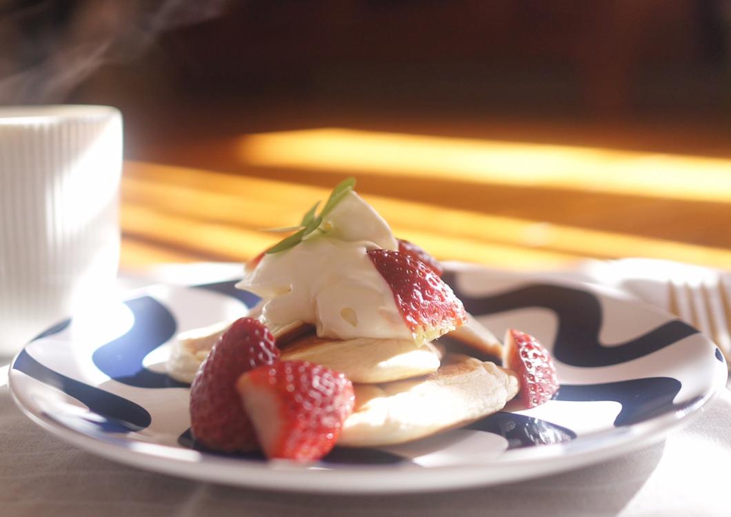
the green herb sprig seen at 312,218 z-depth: 16.1 inches
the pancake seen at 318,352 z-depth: 14.8 inches
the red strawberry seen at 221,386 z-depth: 13.6 inches
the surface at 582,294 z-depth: 18.0 inches
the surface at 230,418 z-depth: 13.4 inches
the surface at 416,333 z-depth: 14.6 inches
